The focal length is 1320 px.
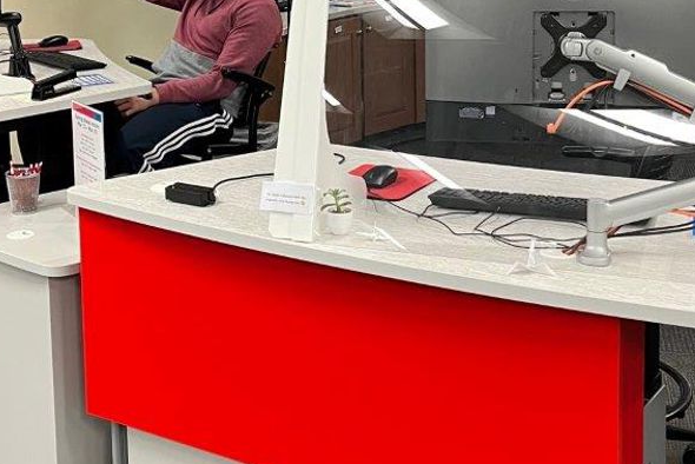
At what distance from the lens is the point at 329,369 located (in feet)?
7.53

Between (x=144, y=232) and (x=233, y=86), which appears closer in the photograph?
(x=144, y=232)

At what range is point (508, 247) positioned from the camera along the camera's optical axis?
216 cm

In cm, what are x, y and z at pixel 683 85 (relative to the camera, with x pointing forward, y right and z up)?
(213, 54, 23)

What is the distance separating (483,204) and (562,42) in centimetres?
30

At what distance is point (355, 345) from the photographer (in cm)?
225

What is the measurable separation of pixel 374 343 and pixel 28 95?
1902 mm

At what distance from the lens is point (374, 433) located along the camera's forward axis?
2.26 m

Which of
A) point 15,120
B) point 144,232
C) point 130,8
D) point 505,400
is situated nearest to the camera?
point 505,400

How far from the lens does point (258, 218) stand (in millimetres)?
2405

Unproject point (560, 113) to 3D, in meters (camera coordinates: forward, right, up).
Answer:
(2.26, 0.36, 0.20)

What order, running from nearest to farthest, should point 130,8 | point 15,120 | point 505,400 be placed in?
point 505,400 → point 15,120 → point 130,8

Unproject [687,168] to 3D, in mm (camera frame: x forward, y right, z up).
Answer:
(2137, 543, 101)

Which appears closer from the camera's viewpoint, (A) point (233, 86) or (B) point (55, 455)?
(B) point (55, 455)

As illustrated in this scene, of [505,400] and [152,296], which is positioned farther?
[152,296]

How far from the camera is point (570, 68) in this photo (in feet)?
7.31

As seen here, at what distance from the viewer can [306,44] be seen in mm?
2250

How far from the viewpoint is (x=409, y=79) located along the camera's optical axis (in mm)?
2283

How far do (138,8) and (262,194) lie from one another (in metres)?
4.47

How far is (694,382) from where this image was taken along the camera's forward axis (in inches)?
155

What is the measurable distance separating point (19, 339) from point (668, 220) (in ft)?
4.60

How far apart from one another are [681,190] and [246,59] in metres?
2.60

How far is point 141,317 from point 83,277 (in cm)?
18
